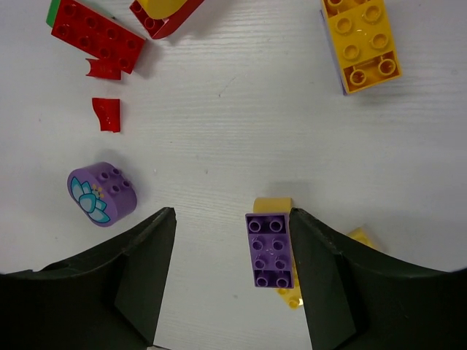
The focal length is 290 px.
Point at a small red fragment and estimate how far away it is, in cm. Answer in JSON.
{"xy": [106, 109], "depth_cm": 26.3}
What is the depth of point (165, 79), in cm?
25.1
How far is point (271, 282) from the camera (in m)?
0.225
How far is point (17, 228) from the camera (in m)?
0.356
